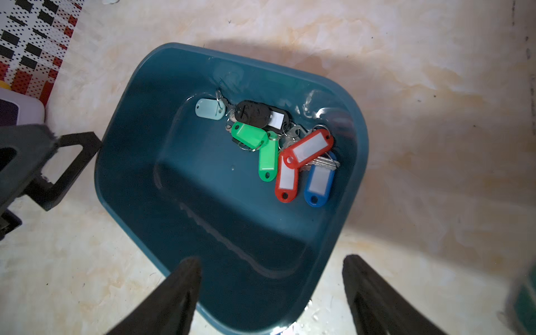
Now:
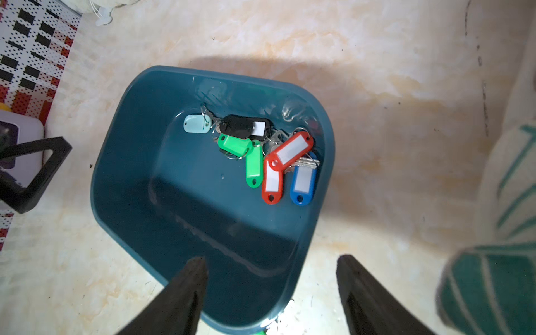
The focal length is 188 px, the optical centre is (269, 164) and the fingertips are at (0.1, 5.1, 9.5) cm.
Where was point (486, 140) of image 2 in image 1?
[533, 139]
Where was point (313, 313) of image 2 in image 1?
[333, 315]
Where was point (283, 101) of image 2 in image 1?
[306, 94]
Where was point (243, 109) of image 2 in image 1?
[261, 98]
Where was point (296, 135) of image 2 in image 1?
[315, 132]
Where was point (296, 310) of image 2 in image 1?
[314, 310]
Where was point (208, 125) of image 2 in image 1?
[222, 112]
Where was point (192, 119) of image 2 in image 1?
[205, 103]
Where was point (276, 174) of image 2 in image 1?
[291, 171]
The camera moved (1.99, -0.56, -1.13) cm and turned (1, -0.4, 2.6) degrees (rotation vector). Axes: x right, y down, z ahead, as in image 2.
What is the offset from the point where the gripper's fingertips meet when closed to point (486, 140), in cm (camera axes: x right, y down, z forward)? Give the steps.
In image 1: (533, 139)
Lens distortion: small
Without the rotation = (533, 139) rotated by (-1, 0.4, -2.6) degrees = (535, 130)
Parallax in x = 535 − 486 = 49 px
Pixels from centre = 535 − 269 = 266 px
Depth = (focal length × move right − pixels from centre × move ahead) ÷ parallax = (188 × 1.99 − 266 × (-1.13)) ÷ 49 = (374.12 − (-300.58)) ÷ 49 = 674.7 ÷ 49 = 13.8 cm
Right of the camera ≈ 16.0 cm
Down from the camera ≈ -1.6 cm
Offset = (right, down, depth) − fingertips = (16.0, -1.6, 13.8) − (0.1, 5.1, 9.5) = (15.9, -6.7, 4.3) cm
Would the fingertips close on that exact spot? no
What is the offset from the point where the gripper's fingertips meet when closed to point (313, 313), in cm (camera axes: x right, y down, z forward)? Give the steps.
In image 1: (333, 315)
Lens distortion: small
Without the rotation = (333, 315) rotated by (-1, 0.4, -2.6) degrees = (342, 318)
Parallax in x = 342 − 313 = 29 px
Pixels from centre = 342 − 269 = 73 px
Depth = (focal length × move right − pixels from centre × move ahead) ÷ parallax = (188 × 1.99 − 73 × (-1.13)) ÷ 29 = (374.12 − (-82.49)) ÷ 29 = 456.61 ÷ 29 = 15.7 cm
Right of the camera ≈ 3.7 cm
Down from the camera ≈ 11.6 cm
Offset = (right, down, depth) − fingertips = (3.7, 11.6, 15.7) − (0.1, 5.1, 9.5) = (3.6, 6.5, 6.2) cm
Would the fingertips close on that exact spot? no
